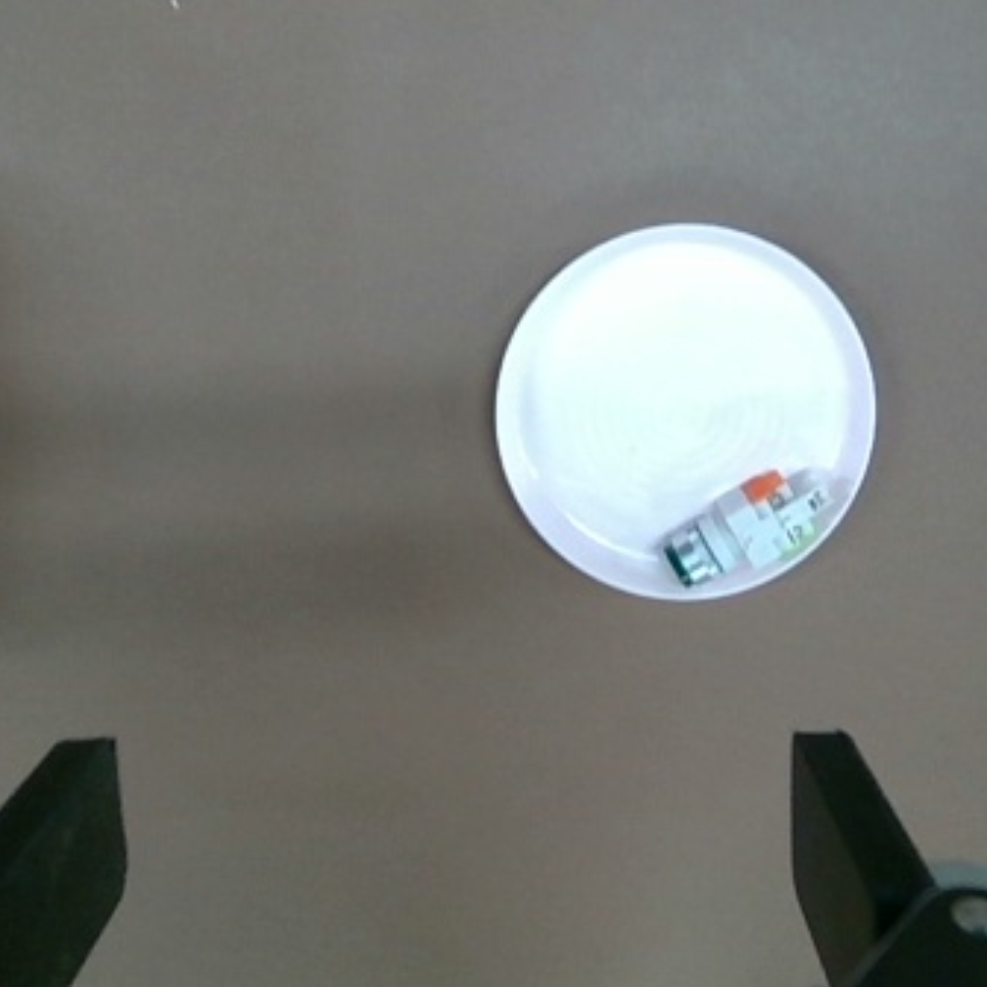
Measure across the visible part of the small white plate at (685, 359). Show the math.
Actual size ≈ 18.6 cm
Opposite edges: (550, 544), (818, 276)
Size in pixels = √((818 - 550)² + (544 - 276)²) = 379 px
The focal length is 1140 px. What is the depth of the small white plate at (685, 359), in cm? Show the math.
Distance from the camera = focal length × actual size / size in pixels = 1140 × 18.6 / 379 = 55.9 cm
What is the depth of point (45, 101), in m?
0.566
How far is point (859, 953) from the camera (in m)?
0.117
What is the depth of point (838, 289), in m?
0.563
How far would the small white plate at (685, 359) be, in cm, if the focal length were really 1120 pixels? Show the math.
Distance from the camera = focal length × actual size / size in pixels = 1120 × 18.6 / 379 = 55.0 cm
